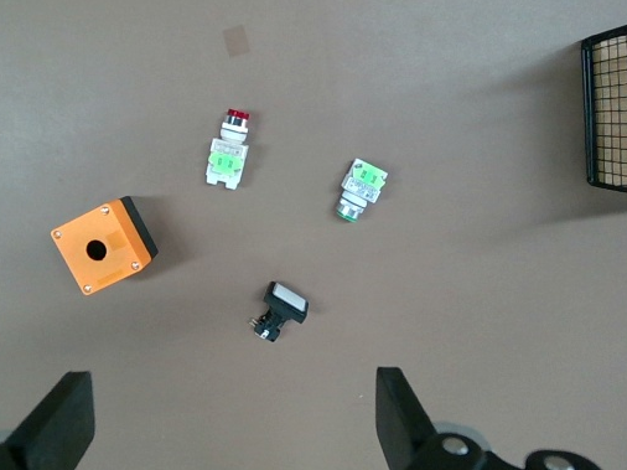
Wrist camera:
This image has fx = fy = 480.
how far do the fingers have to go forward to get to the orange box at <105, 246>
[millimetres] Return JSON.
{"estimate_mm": 325}
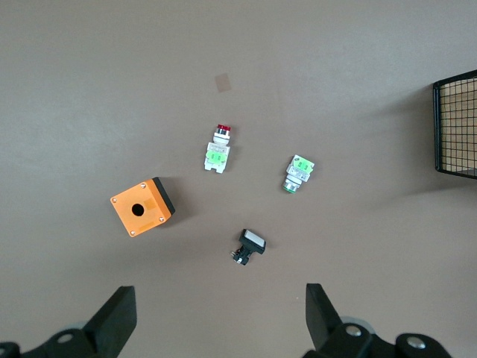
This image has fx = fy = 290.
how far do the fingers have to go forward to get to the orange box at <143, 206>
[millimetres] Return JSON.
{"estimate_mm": 324}
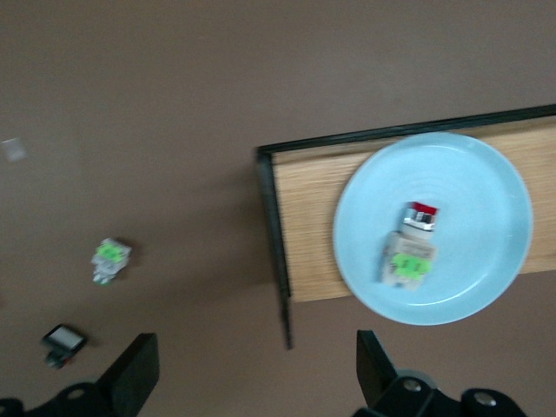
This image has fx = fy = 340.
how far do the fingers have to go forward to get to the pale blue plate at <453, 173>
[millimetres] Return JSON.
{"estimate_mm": 164}
